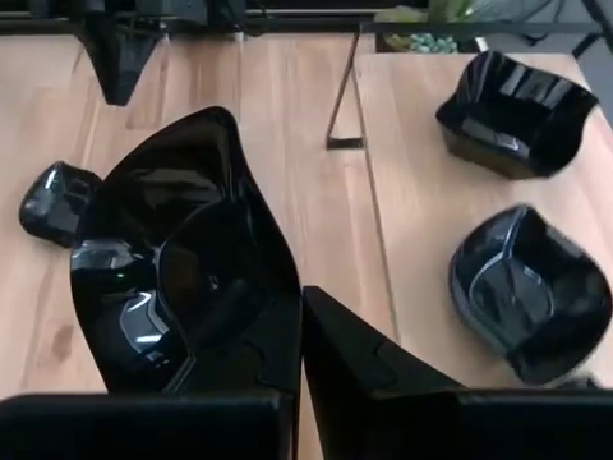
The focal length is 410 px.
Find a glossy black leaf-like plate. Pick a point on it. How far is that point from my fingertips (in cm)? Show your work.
Where the fingertips would meet: at (304, 300), depth ≈ 10.9 cm
Glossy black leaf-like plate: at (511, 116), depth ≈ 28.8 cm
Forward = object depth - fingertip depth = 28.8 - 10.9 = 17.9 cm
Right of the fingertips ≈ 16.3 cm
Down from the fingertips ≈ -9.8 cm
Distance = sqrt(forward^2 + right^2 + down^2) = sqrt(17.9^2 + 16.3^2 + (-9.8)^2) = 26.1 cm
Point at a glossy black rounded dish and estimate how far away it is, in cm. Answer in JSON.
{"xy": [531, 298], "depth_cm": 22.8}
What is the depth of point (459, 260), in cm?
24.4
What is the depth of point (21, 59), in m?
0.572
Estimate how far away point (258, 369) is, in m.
0.063
